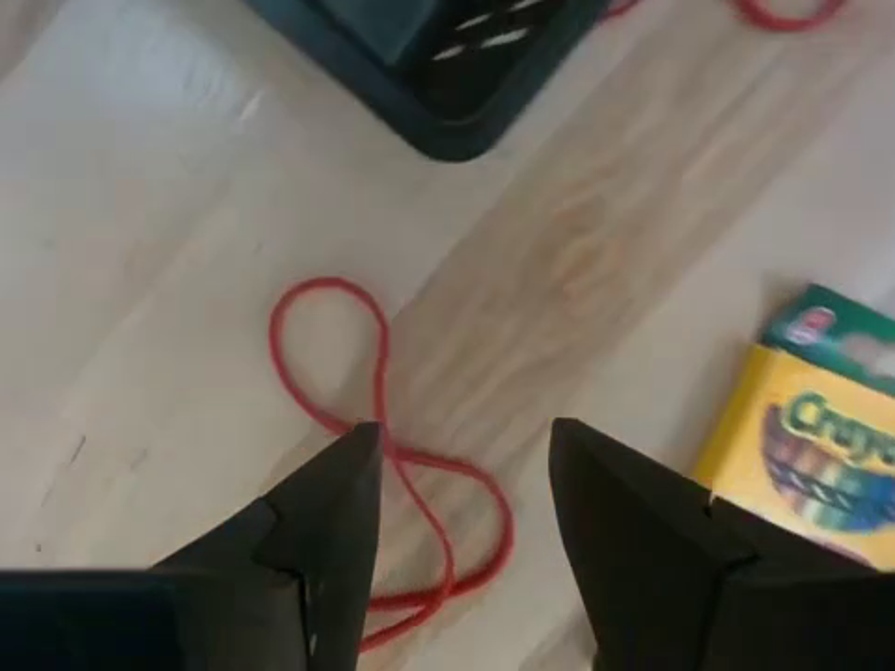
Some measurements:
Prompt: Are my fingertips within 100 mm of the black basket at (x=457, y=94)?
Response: Yes

